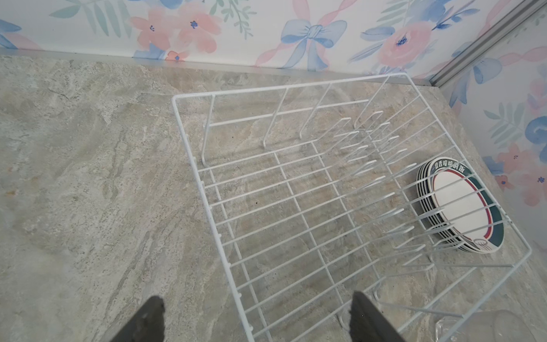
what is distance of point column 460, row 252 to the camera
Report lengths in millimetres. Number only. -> 531
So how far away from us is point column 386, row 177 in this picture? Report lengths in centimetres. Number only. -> 53.3
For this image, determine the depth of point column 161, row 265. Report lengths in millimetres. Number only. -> 306
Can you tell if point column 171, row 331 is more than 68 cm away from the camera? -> no
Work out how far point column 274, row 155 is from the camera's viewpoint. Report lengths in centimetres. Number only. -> 44.1
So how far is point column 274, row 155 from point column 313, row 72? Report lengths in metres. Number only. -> 0.258
